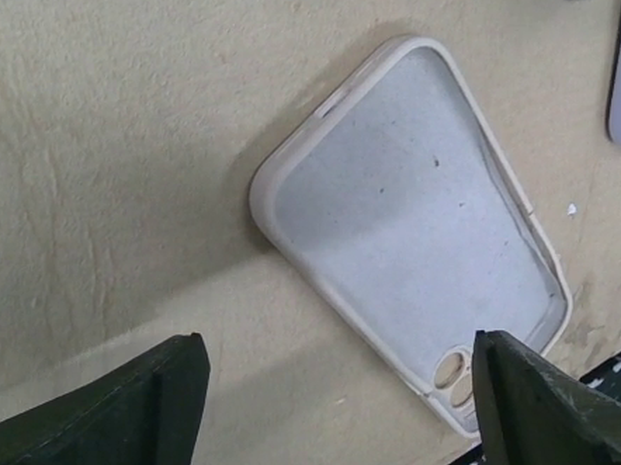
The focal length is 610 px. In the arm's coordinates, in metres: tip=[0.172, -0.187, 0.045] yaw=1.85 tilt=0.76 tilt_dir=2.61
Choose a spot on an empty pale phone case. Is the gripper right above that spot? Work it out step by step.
Empty pale phone case: pixel (406, 224)
Going straight down, the gripper lands at: (269, 290)
Gap right in the image ≈ 0.050 m
Gap up in the image ≈ 0.012 m
Image right, in the arm's axes = (cos(yaw), sin(yaw)) = (cos(1.85), sin(1.85)) = (-0.276, 0.961)
Image up, in the arm's axes = (-sin(yaw), cos(yaw)) = (-0.961, -0.276)
Move = gap right * image right + gap up * image up = 0.050 * (-0.276, 0.961) + 0.012 * (-0.961, -0.276) = (-0.025, 0.045) m
Goal = tip + move = (0.172, -0.187) + (-0.025, 0.045) = (0.147, -0.142) m
Length of the move = sqrt((-0.025)^2 + 0.045^2) = 0.051 m
Lined up (within 0.02 m)? 0.051 >= 0.02, so no
